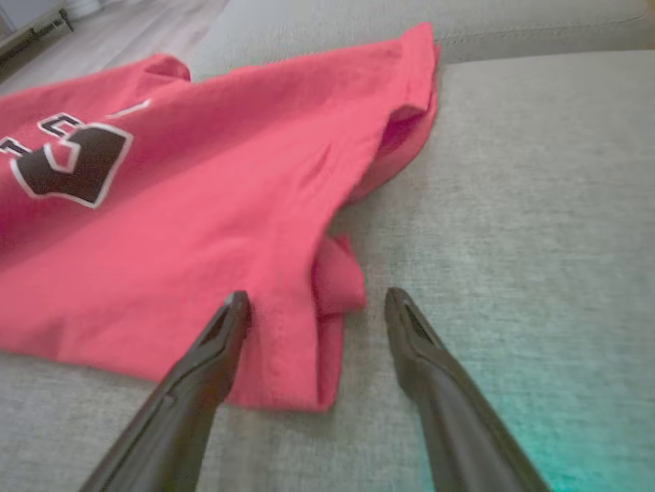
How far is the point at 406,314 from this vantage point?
94mm

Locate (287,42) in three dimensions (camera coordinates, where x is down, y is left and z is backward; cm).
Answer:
(-23.1, 4.6, -39.9)

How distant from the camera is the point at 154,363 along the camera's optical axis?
3.95 inches

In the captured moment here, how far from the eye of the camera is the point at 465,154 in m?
0.150

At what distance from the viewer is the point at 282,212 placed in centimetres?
12.6

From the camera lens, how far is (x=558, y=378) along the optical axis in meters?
0.086

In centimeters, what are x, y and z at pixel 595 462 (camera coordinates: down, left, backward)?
(4.9, -6.1, -7.3)

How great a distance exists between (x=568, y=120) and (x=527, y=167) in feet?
0.133

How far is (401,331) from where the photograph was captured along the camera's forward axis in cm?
8.9

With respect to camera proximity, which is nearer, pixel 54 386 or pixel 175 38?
pixel 54 386

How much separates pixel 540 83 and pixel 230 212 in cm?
16.9

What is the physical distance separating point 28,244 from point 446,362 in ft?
0.601

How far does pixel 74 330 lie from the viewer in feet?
0.360

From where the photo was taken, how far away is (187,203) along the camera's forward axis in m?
0.152

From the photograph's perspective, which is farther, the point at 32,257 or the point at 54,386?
the point at 32,257

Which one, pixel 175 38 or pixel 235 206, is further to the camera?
pixel 175 38

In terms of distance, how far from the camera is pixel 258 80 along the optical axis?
186mm

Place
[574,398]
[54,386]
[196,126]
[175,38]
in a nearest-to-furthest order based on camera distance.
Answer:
1. [574,398]
2. [54,386]
3. [196,126]
4. [175,38]

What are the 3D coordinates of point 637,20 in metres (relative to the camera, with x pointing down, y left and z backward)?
(-0.235, -0.323, -0.365)

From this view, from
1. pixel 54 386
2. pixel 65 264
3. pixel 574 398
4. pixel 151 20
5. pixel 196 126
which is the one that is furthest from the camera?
pixel 151 20

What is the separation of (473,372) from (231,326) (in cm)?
6.6

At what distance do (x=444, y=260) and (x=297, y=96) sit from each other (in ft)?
0.431

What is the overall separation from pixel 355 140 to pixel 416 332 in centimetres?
8.8
